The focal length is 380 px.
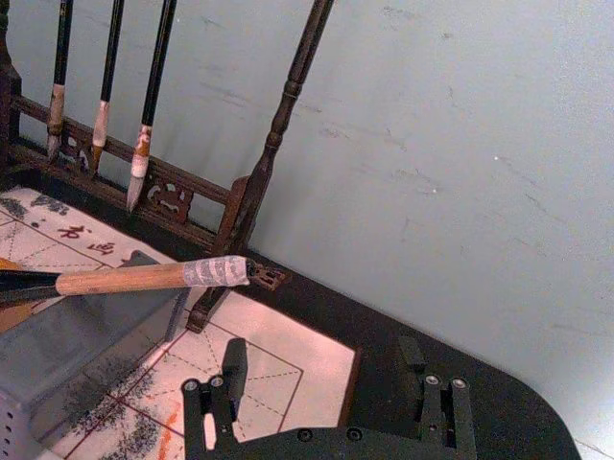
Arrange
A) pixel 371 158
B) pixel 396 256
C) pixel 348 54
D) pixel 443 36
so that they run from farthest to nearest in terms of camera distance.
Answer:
pixel 396 256 → pixel 371 158 → pixel 348 54 → pixel 443 36

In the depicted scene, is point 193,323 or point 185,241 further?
point 185,241

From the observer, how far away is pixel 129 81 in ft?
1.411

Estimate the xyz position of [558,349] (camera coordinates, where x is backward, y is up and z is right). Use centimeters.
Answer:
(-40.5, -12.9, 27.5)

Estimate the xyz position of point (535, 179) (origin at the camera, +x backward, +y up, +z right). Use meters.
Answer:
(-0.354, 0.048, 0.218)

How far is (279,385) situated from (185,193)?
178 millimetres

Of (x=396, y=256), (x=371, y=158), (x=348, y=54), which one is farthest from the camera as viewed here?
(x=396, y=256)

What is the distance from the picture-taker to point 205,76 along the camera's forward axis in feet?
1.329

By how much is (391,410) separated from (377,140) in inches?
9.91

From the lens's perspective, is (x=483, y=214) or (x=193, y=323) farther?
(x=483, y=214)

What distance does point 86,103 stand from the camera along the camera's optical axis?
1.468ft

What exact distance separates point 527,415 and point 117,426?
0.367m

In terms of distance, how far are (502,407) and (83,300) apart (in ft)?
1.244

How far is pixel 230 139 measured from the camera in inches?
16.64

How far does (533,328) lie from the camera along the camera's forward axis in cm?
40.4

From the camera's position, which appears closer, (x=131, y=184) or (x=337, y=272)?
(x=131, y=184)

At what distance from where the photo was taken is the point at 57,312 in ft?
0.682

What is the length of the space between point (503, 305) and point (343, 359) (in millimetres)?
191

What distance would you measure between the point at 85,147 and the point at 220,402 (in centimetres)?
29.1

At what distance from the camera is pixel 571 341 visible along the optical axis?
39.8cm

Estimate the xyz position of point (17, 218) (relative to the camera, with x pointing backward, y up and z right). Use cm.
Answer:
(-35.6, 1.2, -27.3)

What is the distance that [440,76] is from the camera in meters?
0.345

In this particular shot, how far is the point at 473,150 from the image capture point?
360 mm
